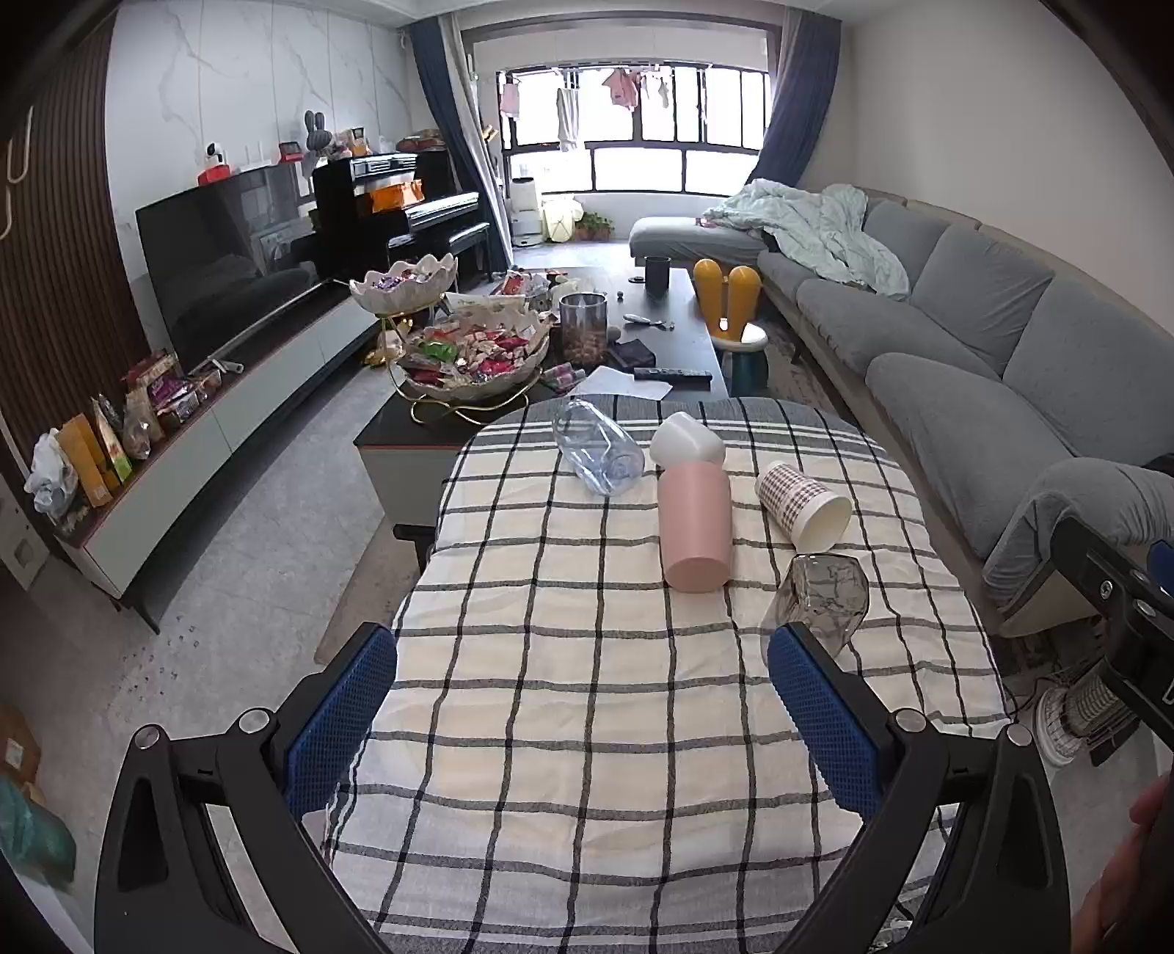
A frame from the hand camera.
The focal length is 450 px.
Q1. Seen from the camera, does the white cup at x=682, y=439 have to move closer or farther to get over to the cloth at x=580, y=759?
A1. Closer

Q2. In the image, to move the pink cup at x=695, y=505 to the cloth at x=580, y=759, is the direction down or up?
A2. Down

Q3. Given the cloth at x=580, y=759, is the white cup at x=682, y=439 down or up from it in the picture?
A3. Up

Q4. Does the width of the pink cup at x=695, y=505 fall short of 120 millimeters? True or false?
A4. True

